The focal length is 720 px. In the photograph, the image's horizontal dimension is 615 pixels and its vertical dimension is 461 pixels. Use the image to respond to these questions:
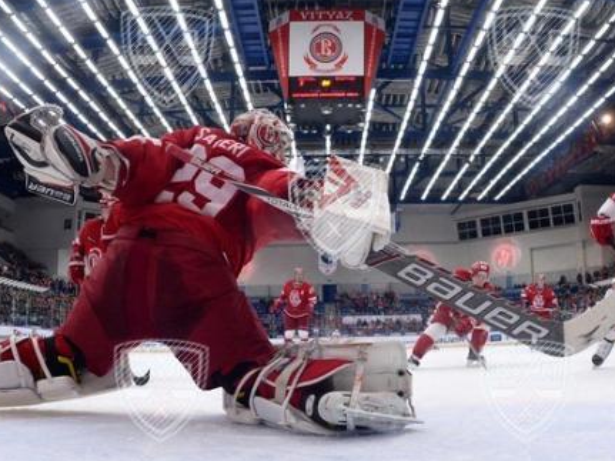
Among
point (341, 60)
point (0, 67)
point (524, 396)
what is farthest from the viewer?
point (0, 67)

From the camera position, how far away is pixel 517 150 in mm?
21840

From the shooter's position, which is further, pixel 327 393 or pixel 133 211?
pixel 133 211

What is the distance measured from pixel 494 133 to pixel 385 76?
631 cm

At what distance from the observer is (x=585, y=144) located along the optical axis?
67.4 feet

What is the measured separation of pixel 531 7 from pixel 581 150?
30.8 ft

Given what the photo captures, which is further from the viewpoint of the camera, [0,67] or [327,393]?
[0,67]

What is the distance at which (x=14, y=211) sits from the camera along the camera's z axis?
29928 millimetres

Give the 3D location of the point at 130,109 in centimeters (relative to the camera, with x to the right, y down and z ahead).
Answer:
(-429, -295, 1765)

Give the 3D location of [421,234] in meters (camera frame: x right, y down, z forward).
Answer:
(5.30, 0.20, 32.94)

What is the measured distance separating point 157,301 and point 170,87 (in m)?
14.6

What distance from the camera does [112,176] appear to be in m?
2.23

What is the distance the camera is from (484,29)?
42.8 ft

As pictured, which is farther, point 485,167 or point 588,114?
point 485,167

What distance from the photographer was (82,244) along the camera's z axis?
4700 millimetres

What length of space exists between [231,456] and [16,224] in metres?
30.6

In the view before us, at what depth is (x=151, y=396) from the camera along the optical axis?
3363mm

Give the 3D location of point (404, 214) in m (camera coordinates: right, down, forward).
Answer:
(4.55, -0.74, 33.35)

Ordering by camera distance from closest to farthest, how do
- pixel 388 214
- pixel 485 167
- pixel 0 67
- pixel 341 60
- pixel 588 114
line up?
pixel 388 214 → pixel 341 60 → pixel 0 67 → pixel 588 114 → pixel 485 167

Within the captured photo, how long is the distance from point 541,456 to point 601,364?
4.05m

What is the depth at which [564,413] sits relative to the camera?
2122mm

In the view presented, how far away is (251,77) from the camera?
15766 millimetres

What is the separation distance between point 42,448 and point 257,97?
1793 centimetres
